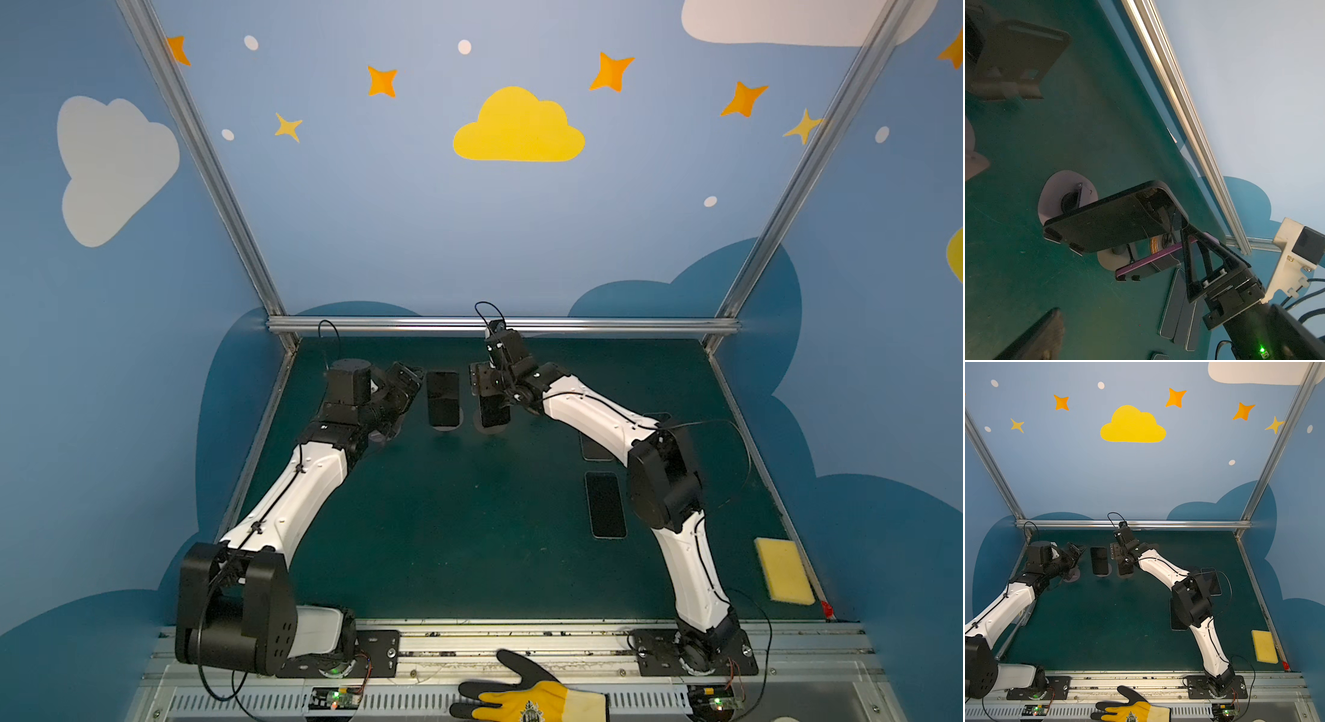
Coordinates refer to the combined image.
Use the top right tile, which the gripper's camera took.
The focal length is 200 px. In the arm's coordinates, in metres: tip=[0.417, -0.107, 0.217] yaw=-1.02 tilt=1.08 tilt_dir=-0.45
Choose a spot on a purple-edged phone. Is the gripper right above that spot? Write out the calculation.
Purple-edged phone: pixel (1152, 258)
Going straight down, the gripper lands at: (990, 258)
Offset right in the picture: about 0.135 m
Offset up in the picture: about -0.016 m
Picture right, in the arm's axes = (cos(yaw), sin(yaw)) = (cos(-1.02), sin(-1.02)) = (0.523, -0.852)
Picture up, in the arm's axes = (-sin(yaw), cos(yaw)) = (0.852, 0.523)
Move = offset right * picture right + offset up * picture up = 0.135 * (0.523, -0.852) + (-0.016) * (0.852, 0.523) = (0.057, -0.123) m
Target = tip + move = (0.417, -0.107) + (0.057, -0.123) = (0.474, -0.230) m
Length of the move = sqrt(0.057^2 + (-0.123)^2) = 0.136 m
Lined up (within 0.02 m)? 0.136 >= 0.02, so no
